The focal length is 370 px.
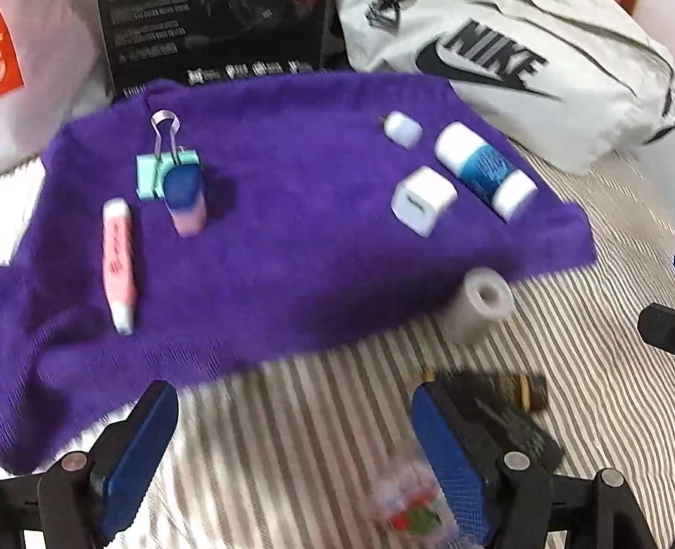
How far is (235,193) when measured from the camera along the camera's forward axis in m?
0.23

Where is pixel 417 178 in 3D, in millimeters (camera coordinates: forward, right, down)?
(220, 50, -59)

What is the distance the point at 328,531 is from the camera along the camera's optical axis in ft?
0.42

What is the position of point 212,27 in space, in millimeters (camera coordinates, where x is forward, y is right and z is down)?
(264, -105, -226)

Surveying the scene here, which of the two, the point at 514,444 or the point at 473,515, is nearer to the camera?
the point at 473,515

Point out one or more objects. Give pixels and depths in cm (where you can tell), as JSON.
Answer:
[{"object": "small clear packet", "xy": [412, 500]}, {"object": "pink pen", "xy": [118, 263], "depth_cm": 17.0}, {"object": "small white cap", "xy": [403, 129], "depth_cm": 27.0}, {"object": "purple towel", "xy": [277, 257], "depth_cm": 20.0}, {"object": "white roll", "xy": [478, 306], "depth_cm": 16.9}, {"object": "white charger plug", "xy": [424, 200], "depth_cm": 21.1}]

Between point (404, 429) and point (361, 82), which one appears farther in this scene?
point (361, 82)

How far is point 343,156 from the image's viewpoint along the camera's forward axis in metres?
0.26

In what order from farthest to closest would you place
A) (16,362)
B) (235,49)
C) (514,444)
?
1. (235,49)
2. (514,444)
3. (16,362)

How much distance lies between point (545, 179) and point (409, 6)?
0.21 m

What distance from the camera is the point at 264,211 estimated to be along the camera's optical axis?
0.22 m

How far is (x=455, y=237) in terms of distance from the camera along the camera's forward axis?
0.756 feet

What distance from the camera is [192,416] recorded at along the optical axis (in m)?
0.15

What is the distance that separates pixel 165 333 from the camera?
13.1cm

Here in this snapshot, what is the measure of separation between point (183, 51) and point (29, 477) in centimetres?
34.3

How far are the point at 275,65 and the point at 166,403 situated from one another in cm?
33.6

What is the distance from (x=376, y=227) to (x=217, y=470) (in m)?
0.16

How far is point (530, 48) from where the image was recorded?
0.26 m
